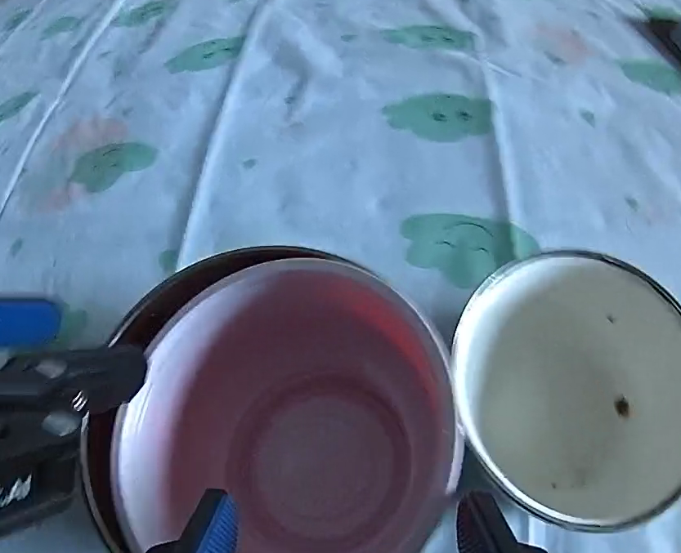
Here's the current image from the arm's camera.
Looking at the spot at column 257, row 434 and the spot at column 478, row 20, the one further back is the spot at column 478, row 20.
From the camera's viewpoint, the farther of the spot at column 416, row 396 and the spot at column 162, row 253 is the spot at column 162, row 253.
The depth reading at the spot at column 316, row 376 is 7 inches.
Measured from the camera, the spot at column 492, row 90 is 12 inches away.
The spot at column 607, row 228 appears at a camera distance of 10 inches.
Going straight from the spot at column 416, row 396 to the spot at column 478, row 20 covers 13 inches.
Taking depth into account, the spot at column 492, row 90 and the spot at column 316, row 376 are 9 inches apart.
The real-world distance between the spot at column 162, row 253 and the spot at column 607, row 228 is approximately 9 inches.
